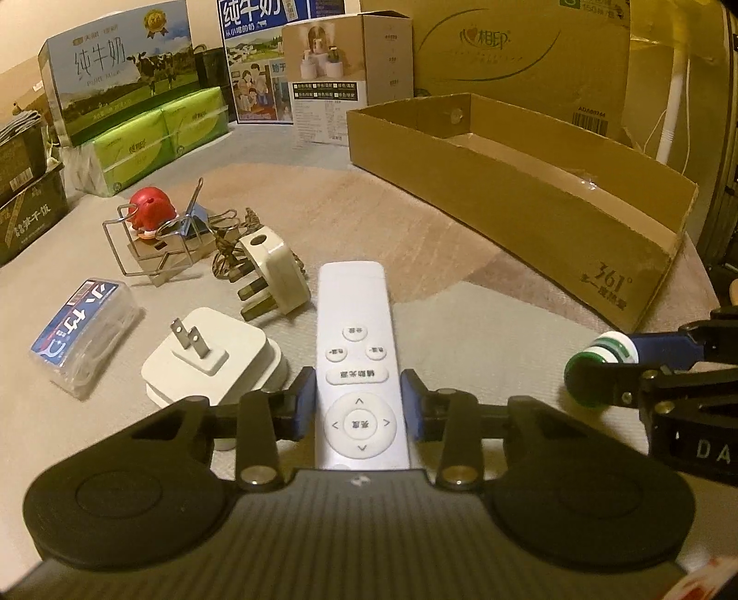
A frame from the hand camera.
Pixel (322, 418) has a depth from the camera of thirteen centimetres.
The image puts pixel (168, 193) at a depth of thirty-eight centimetres.
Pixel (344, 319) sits seventeen centimetres from the camera.
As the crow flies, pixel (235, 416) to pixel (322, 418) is five centimetres.
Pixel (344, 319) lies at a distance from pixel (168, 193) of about thirty-five centimetres.
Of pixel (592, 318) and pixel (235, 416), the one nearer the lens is pixel (235, 416).
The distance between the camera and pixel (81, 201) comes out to forty-three centimetres.
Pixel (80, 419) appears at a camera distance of fifteen centimetres.
